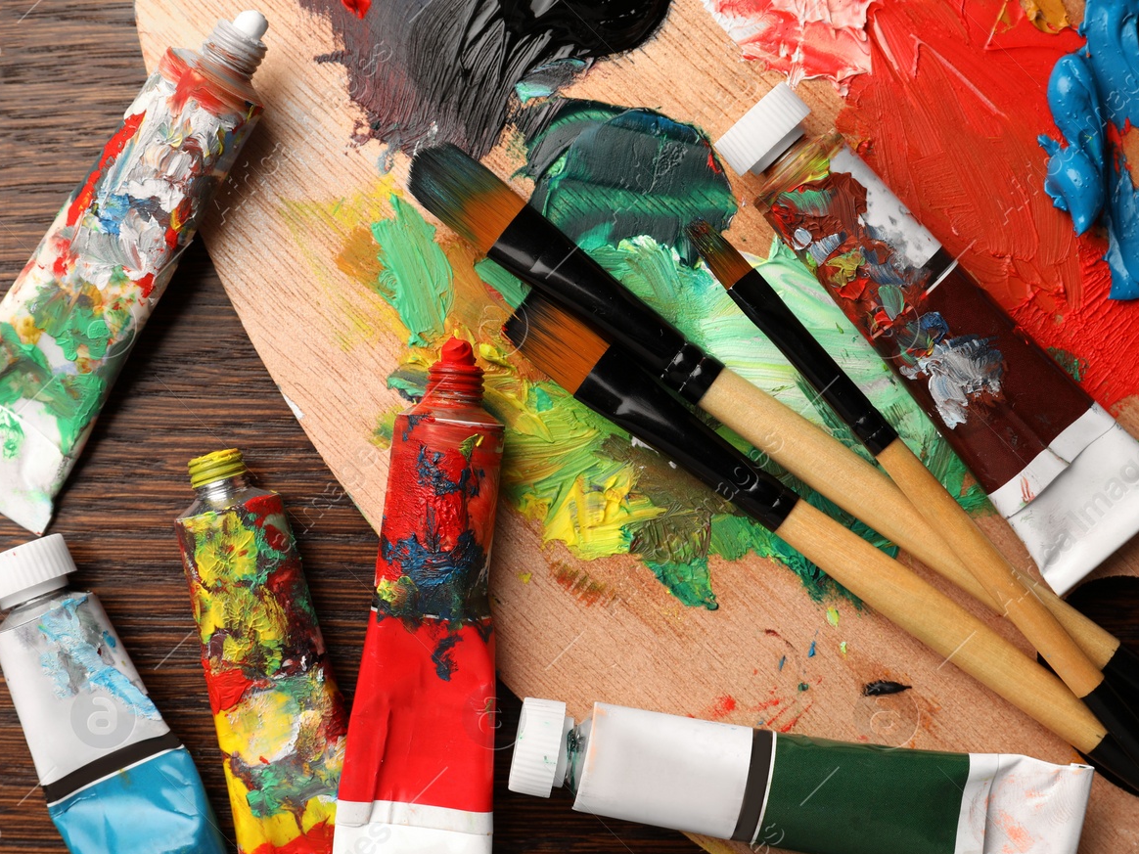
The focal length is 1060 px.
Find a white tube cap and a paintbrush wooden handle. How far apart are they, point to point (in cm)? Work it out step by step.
White tube cap: at (24, 571), depth ≈ 22.6 cm
Paintbrush wooden handle: at (876, 498), depth ≈ 21.9 cm
Gap in the image plane ≈ 18.1 cm
Depth gap = 22.6 - 21.9 = 0.7 cm
Distance = √(gap in the image plane² + depth gap²) = √(18.1² + 0.7²) = 18.1 cm
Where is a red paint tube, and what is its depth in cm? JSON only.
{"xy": [425, 668], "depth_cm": 22.1}
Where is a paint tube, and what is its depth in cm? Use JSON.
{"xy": [823, 798], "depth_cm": 21.4}
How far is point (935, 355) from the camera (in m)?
0.217
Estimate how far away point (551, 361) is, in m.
0.224
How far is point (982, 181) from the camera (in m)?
0.226
